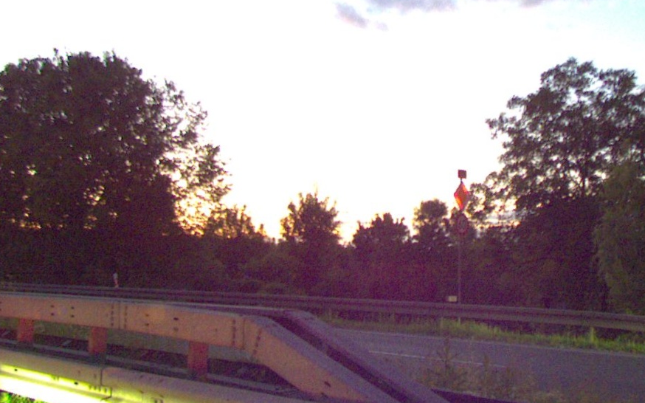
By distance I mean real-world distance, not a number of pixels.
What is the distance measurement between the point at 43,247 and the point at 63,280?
1.95m

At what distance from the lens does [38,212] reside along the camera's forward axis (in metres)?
33.7

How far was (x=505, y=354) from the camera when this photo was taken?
13.7 m

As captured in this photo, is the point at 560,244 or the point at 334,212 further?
the point at 334,212

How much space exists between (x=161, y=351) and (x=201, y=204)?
1151 inches

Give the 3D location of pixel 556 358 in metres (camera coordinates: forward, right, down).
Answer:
(13.21, 4.33, 2.81)

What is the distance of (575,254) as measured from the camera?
3127 cm

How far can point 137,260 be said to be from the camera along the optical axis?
3386cm

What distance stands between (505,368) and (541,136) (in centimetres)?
2357

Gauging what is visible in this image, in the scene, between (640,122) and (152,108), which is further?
(152,108)

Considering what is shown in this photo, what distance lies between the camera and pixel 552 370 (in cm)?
1102

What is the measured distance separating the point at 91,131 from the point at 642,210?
23.4 m

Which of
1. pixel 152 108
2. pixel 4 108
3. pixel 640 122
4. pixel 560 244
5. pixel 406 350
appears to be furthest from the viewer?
pixel 4 108

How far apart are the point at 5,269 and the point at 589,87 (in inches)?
1255

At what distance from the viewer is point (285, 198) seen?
1726 inches

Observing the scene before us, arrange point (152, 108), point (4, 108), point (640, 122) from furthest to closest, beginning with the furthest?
point (4, 108)
point (152, 108)
point (640, 122)

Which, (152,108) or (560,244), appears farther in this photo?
(152,108)

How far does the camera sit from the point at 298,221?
42.7 meters

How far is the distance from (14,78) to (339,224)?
1859 centimetres

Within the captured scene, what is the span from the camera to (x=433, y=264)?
40131 millimetres

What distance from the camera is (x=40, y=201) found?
110ft

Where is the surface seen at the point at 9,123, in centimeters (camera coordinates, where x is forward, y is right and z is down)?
(3813, -1549, -372)

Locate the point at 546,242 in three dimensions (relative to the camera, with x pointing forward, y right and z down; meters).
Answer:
(32.28, 10.05, 1.79)
